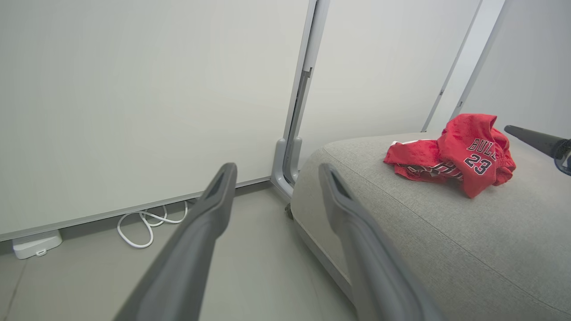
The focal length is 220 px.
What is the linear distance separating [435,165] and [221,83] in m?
0.531

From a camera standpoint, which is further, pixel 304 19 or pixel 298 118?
pixel 298 118

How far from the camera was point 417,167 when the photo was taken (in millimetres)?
412

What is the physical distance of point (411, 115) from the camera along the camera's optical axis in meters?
1.269

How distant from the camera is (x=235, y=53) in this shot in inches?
22.58

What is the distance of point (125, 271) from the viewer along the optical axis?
51.7cm

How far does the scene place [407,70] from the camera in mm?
1032

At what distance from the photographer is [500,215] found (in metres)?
0.354

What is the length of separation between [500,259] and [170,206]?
2.681ft

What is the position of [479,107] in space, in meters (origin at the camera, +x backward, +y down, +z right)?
(-1.147, -0.249, 1.054)

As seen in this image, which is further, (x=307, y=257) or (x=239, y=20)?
(x=307, y=257)

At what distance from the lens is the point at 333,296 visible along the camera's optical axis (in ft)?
1.813

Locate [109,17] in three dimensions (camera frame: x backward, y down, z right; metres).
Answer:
(-0.405, -0.264, -0.341)

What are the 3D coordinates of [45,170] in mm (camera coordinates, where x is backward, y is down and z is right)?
(-453, 39, -528)

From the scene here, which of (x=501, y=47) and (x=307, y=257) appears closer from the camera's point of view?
(x=307, y=257)

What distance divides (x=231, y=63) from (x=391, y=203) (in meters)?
0.507

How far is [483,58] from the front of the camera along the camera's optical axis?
1.090 meters

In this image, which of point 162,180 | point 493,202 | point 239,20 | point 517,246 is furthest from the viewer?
point 162,180

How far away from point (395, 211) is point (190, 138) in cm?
53.4

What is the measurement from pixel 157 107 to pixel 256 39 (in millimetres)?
311

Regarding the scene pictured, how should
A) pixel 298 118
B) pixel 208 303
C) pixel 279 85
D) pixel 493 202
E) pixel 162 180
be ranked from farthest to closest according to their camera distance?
1. pixel 298 118
2. pixel 279 85
3. pixel 162 180
4. pixel 208 303
5. pixel 493 202

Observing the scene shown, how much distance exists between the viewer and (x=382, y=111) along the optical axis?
108.9 cm

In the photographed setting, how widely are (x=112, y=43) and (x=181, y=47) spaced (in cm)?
13.4
